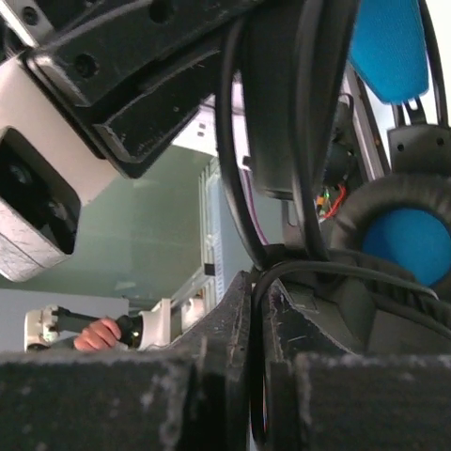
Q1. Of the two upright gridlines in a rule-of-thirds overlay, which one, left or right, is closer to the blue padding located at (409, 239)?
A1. Right

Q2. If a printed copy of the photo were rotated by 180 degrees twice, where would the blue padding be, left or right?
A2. Right

